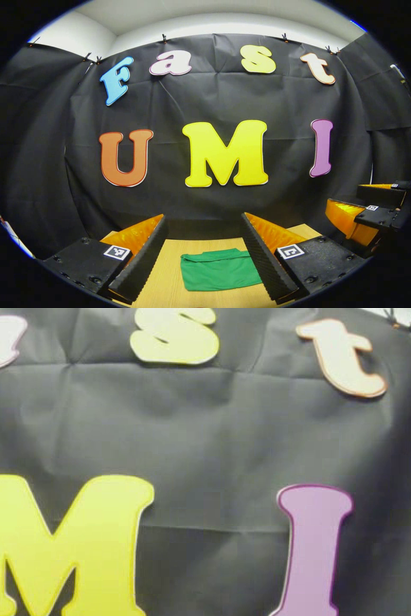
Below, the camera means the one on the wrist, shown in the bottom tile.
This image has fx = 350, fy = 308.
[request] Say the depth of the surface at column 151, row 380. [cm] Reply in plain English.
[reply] The surface at column 151, row 380 lies at roughly 72.7 centimeters from the camera.
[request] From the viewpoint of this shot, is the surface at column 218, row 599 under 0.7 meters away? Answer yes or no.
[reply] Yes.
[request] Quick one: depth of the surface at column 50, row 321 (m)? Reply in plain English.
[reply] The surface at column 50, row 321 appears at a camera distance of 0.803 meters.
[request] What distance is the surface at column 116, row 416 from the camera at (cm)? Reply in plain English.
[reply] Relative to the camera, the surface at column 116, row 416 sits at a depth of 66.7 centimeters.
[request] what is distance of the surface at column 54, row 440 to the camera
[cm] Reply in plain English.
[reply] Looking through the camera, the surface at column 54, row 440 is about 61.4 centimeters away.
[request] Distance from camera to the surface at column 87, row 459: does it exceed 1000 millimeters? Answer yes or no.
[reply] No.
